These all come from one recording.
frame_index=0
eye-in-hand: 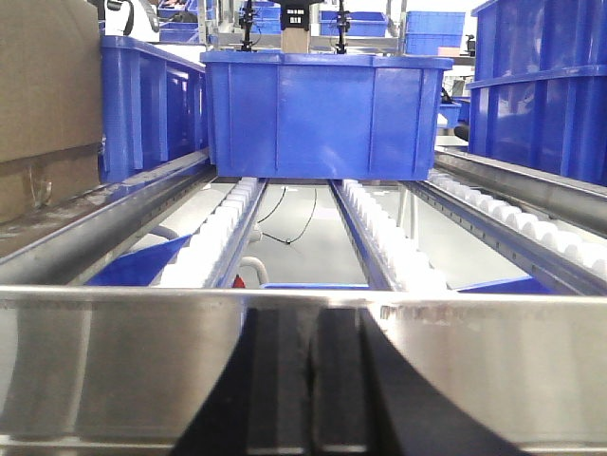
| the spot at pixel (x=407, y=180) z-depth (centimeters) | 70.7 |
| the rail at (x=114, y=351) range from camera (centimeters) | 20.2 |
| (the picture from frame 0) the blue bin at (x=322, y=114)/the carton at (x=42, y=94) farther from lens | blue bin |
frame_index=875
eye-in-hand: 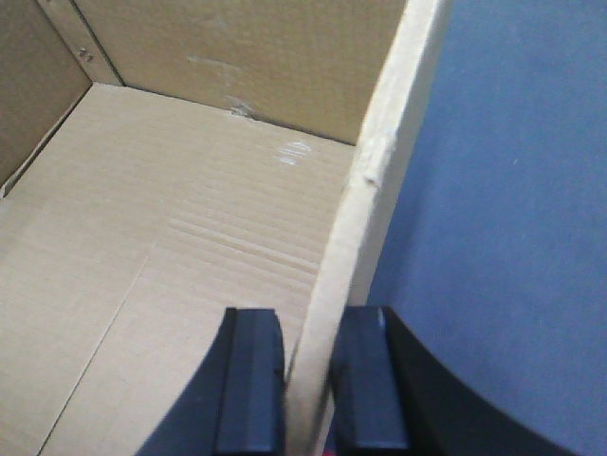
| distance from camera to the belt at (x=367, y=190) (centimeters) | 10.5 |
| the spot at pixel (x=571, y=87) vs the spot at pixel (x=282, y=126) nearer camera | spot at pixel (x=282, y=126) |
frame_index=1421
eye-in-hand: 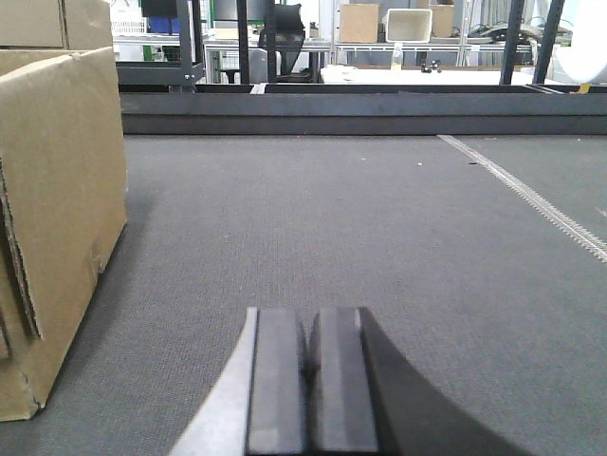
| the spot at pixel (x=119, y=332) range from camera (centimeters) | 36.3 |
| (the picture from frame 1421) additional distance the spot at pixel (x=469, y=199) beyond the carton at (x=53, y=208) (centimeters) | 32.5 |
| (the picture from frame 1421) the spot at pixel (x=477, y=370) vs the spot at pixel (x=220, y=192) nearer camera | spot at pixel (x=477, y=370) |
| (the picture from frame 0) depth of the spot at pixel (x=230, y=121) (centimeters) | 67.8 |
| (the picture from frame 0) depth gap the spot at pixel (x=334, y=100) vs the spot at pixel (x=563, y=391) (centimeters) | 48.1 |
